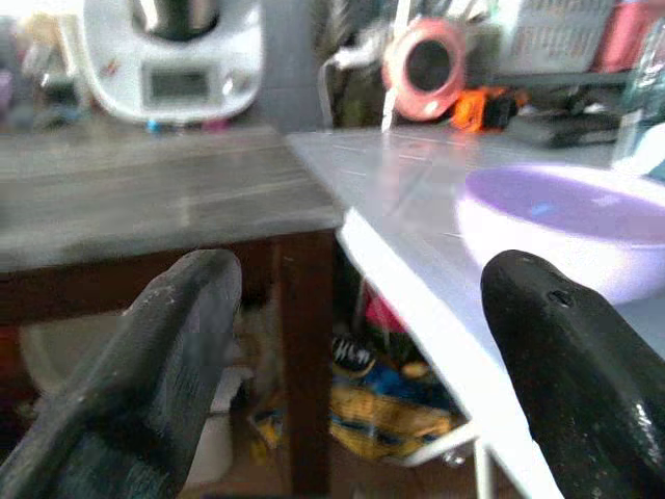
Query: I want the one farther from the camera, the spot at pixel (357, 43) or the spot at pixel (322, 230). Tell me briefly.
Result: The spot at pixel (357, 43) is deeper.
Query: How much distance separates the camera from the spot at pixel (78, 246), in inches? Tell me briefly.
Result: 14 inches, roughly.
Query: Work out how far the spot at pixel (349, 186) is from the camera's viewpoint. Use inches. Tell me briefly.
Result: Somewhere near 20 inches.
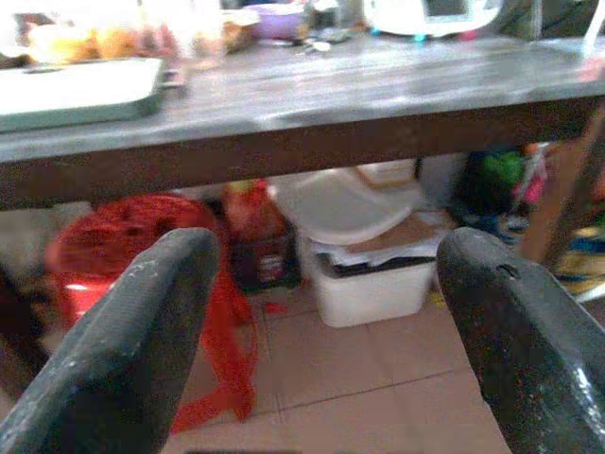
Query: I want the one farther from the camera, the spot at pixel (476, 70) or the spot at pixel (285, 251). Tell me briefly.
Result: The spot at pixel (285, 251) is deeper.
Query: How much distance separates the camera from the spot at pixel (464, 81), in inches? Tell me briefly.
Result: 21 inches, roughly.
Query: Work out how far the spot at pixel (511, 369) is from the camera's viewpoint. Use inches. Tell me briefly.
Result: Somewhere near 3 inches.
